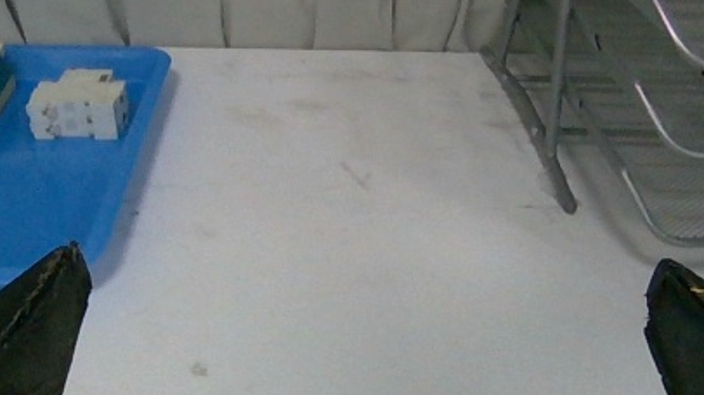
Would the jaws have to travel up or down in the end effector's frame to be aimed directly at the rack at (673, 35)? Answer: It's down in the gripper's frame.
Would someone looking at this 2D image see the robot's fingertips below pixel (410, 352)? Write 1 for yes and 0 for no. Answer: 0.
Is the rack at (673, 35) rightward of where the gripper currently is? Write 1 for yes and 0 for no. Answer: 1
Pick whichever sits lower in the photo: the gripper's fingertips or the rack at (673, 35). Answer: In the photo, the gripper's fingertips appear lower than the rack at (673, 35).
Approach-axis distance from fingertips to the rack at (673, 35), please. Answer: Estimated 291 mm.
